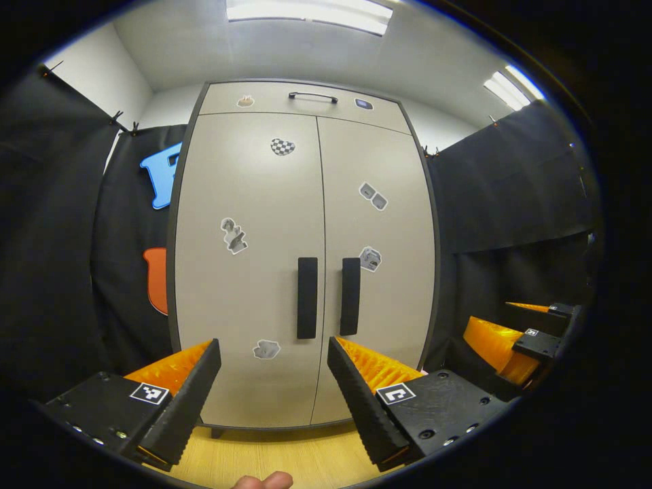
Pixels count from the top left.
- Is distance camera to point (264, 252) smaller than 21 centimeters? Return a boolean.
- False
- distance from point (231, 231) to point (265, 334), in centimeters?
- 20.1 centimeters.
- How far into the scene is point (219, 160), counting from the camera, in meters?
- 0.321 meters.
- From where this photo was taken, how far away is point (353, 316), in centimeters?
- 33.2 centimeters.
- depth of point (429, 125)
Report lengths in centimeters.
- 132.9 centimeters.
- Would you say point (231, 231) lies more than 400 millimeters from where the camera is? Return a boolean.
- False
